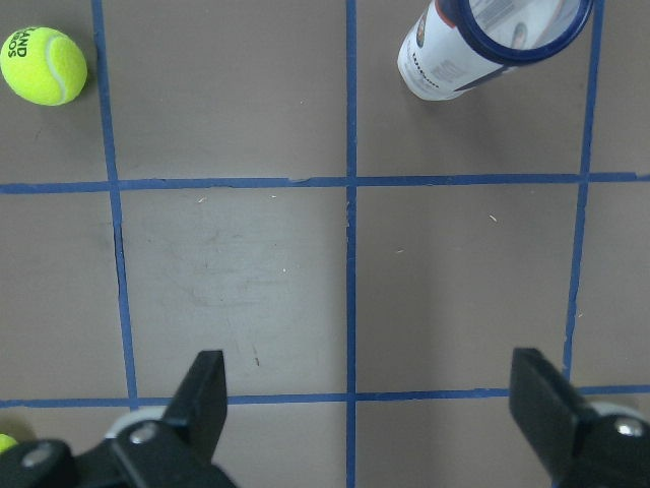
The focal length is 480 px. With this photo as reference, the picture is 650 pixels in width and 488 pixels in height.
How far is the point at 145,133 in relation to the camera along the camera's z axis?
1.523 ft

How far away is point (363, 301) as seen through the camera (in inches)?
19.81

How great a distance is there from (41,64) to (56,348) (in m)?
0.288

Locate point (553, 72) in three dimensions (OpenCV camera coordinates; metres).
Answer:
(0.215, -0.166, 0.463)

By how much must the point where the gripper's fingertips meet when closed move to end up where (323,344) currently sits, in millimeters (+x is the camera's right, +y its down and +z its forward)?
(-22, 71, 352)

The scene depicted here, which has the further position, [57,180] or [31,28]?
[57,180]

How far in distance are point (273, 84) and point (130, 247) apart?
21.9 cm

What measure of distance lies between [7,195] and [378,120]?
0.377 meters

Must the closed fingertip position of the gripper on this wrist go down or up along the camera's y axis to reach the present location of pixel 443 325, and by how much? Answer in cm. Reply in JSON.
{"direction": "down", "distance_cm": 5.1}

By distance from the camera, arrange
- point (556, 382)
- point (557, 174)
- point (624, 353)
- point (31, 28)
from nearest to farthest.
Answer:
point (556, 382) → point (31, 28) → point (557, 174) → point (624, 353)

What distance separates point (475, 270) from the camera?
0.500 m

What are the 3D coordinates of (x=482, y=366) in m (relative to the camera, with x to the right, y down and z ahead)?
(0.165, 0.136, 0.521)

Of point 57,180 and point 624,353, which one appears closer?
point 57,180

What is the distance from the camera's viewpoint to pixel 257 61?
1.490ft

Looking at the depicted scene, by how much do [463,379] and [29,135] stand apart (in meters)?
0.513

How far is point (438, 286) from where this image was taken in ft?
1.647

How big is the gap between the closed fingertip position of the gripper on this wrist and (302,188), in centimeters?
33.5

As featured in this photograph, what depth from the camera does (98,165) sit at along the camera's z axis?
46.9 cm

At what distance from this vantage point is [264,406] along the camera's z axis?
0.524 meters

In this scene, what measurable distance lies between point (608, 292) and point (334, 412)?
32.5cm

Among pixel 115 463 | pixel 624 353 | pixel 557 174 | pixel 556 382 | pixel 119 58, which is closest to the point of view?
pixel 115 463

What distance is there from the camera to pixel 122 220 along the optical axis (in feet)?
1.575

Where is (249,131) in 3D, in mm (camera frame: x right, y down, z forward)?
(-82, -109, 466)

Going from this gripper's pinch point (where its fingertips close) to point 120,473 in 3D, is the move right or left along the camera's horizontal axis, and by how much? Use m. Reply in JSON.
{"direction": "left", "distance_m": 0.052}

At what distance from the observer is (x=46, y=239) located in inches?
18.96

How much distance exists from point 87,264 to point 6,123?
156 millimetres

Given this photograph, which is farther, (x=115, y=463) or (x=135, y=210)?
(x=135, y=210)
